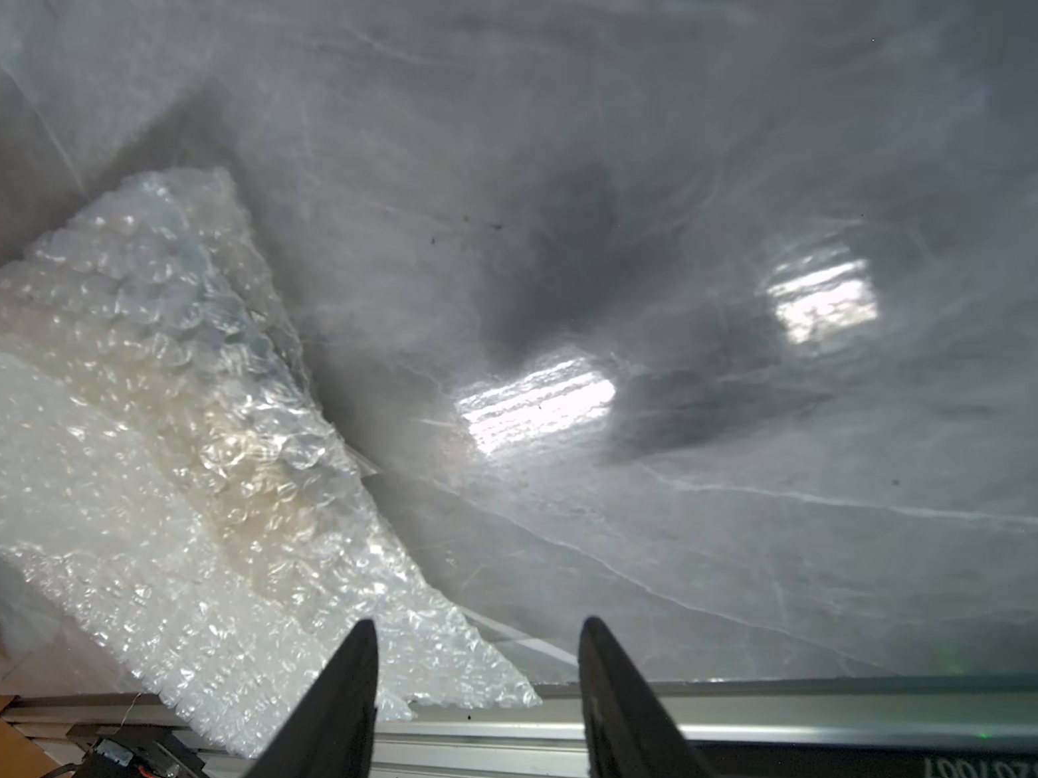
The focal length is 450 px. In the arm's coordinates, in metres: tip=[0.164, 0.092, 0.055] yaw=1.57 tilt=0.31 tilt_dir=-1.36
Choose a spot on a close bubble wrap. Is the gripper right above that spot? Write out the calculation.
Close bubble wrap: at (127, 341)
Spot straight below the gripper: (532, 483)
Gap right in the image ≈ -0.104 m
Gap up in the image ≈ 0.043 m
Image right, in the arm's axes = (cos(yaw), sin(yaw)) = (cos(1.57), sin(1.57)) = (0.001, 1.000)
Image up, in the arm's axes = (-sin(yaw), cos(yaw)) = (-1.000, 0.001)
Move = gap right * image right + gap up * image up = -0.104 * (0.001, 1.000) + 0.043 * (-1.000, 0.001) = (-0.043, -0.104) m
New position = tip + move = (0.164, 0.092) + (-0.043, -0.104) = (0.121, -0.012) m
Length of the move = sqrt((-0.043)^2 + (-0.104)^2) = 0.113 m
Lined up (within 0.02 m)? 0.113 >= 0.02, so no
